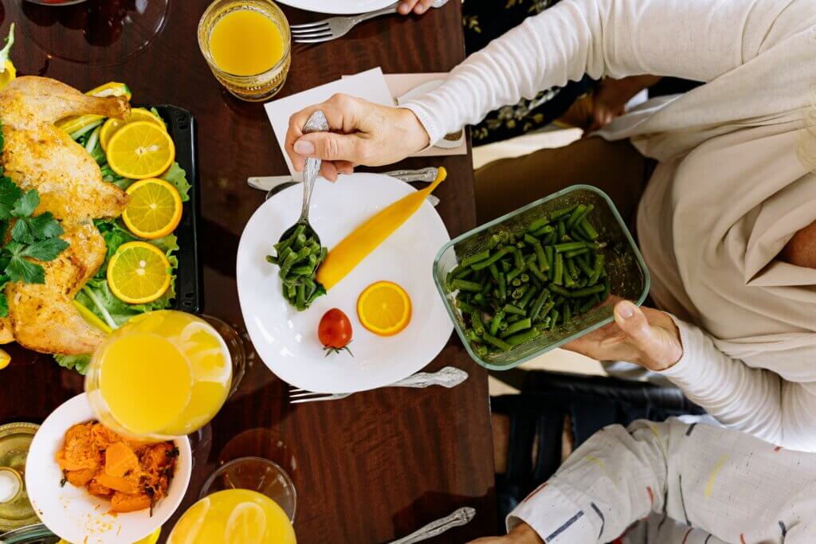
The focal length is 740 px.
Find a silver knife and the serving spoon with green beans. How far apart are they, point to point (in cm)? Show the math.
Silver knife: at (398, 174), depth ≈ 78.4 cm
Serving spoon with green beans: at (302, 238), depth ≈ 74.1 cm
Offset in the image plane ≈ 11.8 cm
Depth offset = 78.4 − 74.1 = 4.3 cm
Distance = √(offset in the image plane² + depth offset²) = √(11.8² + 4.3²) = 12.6 cm
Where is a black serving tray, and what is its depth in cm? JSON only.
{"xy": [189, 210], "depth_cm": 76.3}
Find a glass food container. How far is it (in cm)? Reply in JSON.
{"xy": [518, 221], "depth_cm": 76.8}
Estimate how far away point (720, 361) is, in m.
0.802
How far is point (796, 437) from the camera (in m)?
0.821
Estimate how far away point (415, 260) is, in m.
0.781
